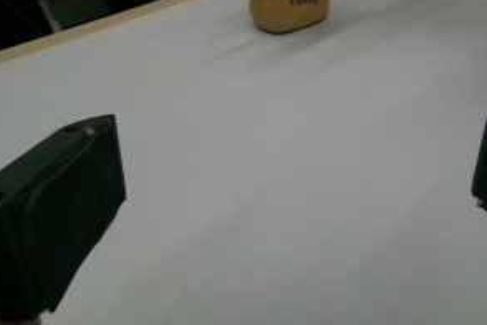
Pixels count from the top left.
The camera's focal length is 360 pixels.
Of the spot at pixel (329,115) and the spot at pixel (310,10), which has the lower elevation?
spot at pixel (329,115)
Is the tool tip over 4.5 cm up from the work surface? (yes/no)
yes
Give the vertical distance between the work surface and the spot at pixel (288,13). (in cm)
2.2
